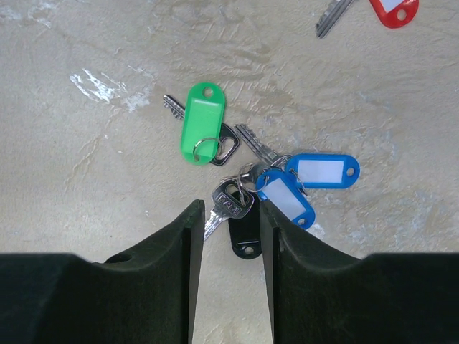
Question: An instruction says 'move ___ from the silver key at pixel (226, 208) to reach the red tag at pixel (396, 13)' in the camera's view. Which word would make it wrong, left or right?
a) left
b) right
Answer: a

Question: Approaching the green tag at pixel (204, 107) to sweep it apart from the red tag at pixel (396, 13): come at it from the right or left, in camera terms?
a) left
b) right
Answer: b

